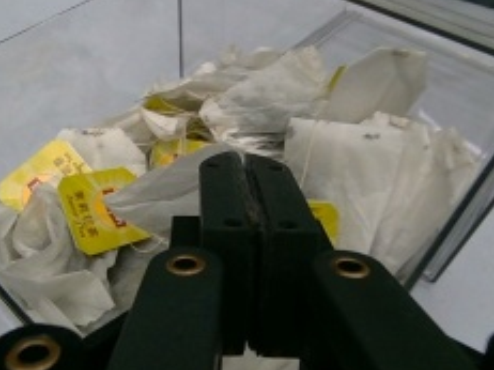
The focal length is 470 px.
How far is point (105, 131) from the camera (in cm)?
18.4
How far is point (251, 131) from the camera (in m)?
0.184
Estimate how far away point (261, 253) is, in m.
0.082
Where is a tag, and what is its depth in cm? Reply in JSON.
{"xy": [101, 232], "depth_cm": 15.4}
